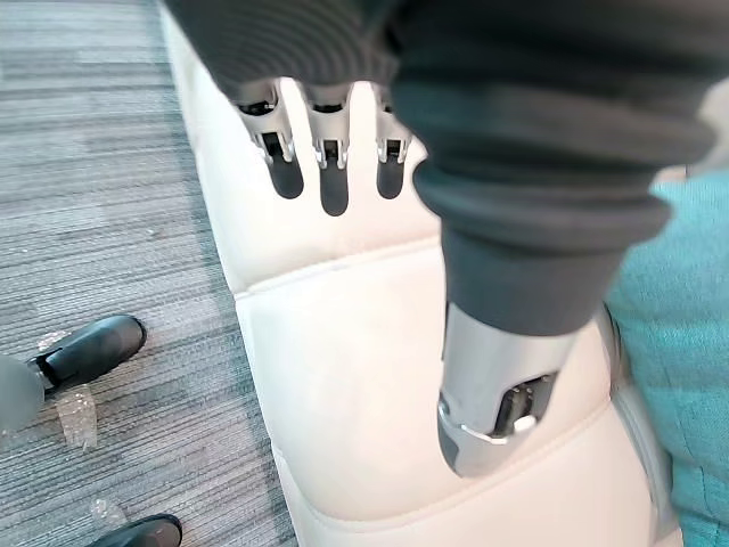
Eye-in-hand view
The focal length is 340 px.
Prompt: Which of pixel (x=226, y=426) and pixel (x=630, y=408) is the camera farther from?
[1] pixel (x=630, y=408) [2] pixel (x=226, y=426)
Response: [2]

Prompt: Depth of pixel (x=63, y=187) from the viewer?
[1] 54.4 cm [2] 31.0 cm
Response: [1]

Prompt: Which is nearer in depth, pixel (x=19, y=325) or pixel (x=111, y=49)?
[1] pixel (x=111, y=49) [2] pixel (x=19, y=325)
Response: [2]

Prompt: I want the depth gap: how far behind pixel (x=636, y=494) is pixel (x=199, y=312)?
[1] 7.3 cm [2] 13.9 cm [3] 50.8 cm [4] 26.6 cm
Response: [4]

Prompt: Pixel (x=111, y=49) is how far from pixel (x=63, y=187)?
[1] 39.0 cm [2] 18.5 cm [3] 26.8 cm
Response: [3]

Prompt: Pixel (x=199, y=312) to pixel (x=636, y=494), how far?
[1] 268.3 cm [2] 128.8 cm [3] 61.9 cm
Response: [3]

